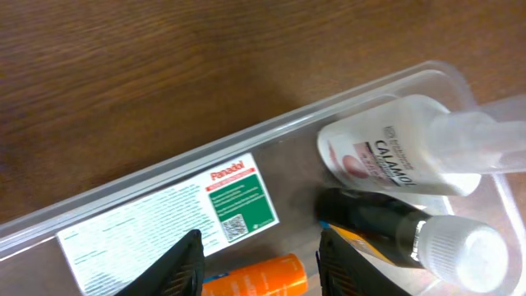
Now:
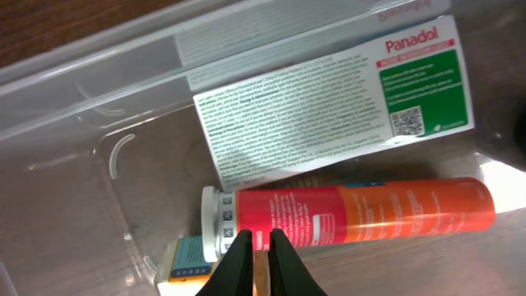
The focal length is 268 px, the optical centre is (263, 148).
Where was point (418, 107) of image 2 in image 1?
[240, 214]
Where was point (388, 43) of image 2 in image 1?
[212, 174]
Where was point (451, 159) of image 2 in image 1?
[283, 239]
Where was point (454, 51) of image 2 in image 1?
[255, 175]
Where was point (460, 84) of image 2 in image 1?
[264, 195]
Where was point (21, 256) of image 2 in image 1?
out of view
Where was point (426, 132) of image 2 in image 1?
[248, 231]
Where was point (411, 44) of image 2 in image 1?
[228, 173]
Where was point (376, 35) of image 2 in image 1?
[203, 169]
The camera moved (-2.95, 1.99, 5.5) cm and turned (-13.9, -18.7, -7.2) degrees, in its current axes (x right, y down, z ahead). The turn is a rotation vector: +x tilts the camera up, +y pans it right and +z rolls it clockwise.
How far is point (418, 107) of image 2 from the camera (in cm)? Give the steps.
Match in image 1: (240, 214)
Lens distortion: small
Without the rotation = (240, 214) rotated by (13.9, 18.7, 7.2) degrees = (324, 150)
Shift in x = 324 - 418 = -94 px
Pixels from centre = 324 - 263 = 61 px
Depth = (focal length * move right - pixels from centre * move ahead) / shift = (268 * (-2.95) - 61 * 5.5) / (-94) = (-790.6 - 335.5) / (-94) = -1126.1 / (-94) = 12.0 cm
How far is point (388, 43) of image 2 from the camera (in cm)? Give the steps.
Match in image 1: (212, 174)
Lens distortion: small
Without the rotation = (212, 174) rotated by (13.9, 18.7, 7.2) degrees = (302, 107)
Shift in x = 302 - 388 = -86 px
Pixels from centre = 302 - 263 = 39 px
Depth = (focal length * move right - pixels from centre * move ahead) / shift = (268 * (-2.95) - 39 * 5.5) / (-86) = (-790.6 - 214.5) / (-86) = -1005.1 / (-86) = 11.7 cm
